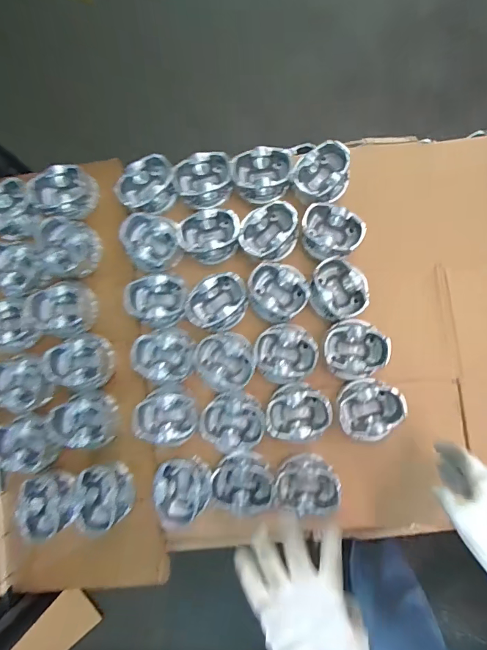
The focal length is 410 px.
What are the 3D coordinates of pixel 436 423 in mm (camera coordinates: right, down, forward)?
(262, 134, 559)

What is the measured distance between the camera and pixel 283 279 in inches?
21.93

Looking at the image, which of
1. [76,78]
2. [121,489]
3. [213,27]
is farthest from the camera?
[213,27]

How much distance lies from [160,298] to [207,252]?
0.322ft

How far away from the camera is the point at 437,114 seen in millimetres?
965

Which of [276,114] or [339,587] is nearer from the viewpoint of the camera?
[339,587]

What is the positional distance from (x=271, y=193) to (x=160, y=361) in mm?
283

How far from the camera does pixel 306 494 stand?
0.546m

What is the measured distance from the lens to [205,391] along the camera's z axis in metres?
0.600

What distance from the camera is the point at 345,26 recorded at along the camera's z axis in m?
0.950

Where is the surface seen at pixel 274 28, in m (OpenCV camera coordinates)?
(0.072, -0.681, 0.947)

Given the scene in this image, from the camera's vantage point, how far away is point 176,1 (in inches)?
33.69

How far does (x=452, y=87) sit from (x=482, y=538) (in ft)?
3.158

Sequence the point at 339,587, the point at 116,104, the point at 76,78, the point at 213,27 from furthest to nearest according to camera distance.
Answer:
the point at 213,27 → the point at 116,104 → the point at 76,78 → the point at 339,587

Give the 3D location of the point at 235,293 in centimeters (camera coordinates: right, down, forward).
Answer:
(-1.1, -4.5, 58.5)

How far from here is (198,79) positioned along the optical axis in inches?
36.21

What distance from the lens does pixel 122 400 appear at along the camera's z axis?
607 mm

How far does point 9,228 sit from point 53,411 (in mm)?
279

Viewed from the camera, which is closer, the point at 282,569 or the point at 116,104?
the point at 282,569

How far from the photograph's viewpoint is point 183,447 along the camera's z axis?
0.612 meters

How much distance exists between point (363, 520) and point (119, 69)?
901mm

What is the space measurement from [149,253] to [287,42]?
71.7 cm

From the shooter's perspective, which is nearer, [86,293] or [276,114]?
[86,293]
